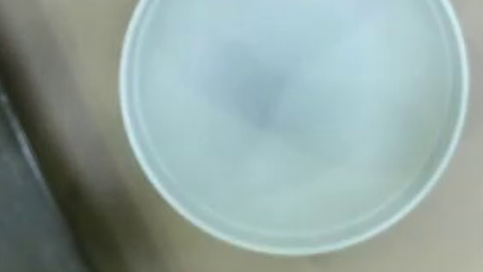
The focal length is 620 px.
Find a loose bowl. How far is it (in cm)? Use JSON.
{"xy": [296, 79], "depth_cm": 23.8}
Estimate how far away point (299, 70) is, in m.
0.237
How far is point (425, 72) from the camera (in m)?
0.210
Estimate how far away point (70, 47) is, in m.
0.241
